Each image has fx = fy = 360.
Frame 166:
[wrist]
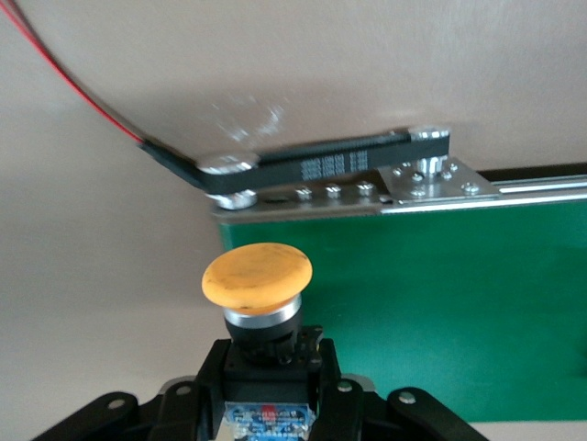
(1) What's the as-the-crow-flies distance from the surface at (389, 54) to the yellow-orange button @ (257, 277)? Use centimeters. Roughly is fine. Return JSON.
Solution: {"answer_cm": 15}
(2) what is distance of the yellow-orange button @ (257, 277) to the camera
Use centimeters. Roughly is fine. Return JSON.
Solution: {"answer_cm": 12}
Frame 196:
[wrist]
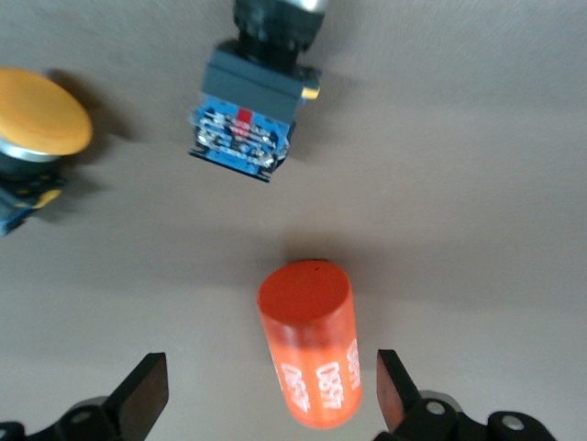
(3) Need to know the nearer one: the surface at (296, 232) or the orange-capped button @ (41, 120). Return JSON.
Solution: {"answer": "orange-capped button @ (41, 120)"}
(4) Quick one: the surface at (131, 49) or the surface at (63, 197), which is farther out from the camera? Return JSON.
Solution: {"answer": "surface at (63, 197)"}
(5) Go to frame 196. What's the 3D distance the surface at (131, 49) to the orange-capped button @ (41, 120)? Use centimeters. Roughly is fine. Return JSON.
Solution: {"answer_cm": 4}
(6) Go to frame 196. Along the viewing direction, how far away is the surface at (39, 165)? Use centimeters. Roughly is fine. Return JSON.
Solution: {"answer_cm": 15}
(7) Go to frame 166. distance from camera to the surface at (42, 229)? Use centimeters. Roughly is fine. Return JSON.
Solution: {"answer_cm": 26}
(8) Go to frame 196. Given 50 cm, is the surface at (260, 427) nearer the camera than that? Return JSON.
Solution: {"answer": true}
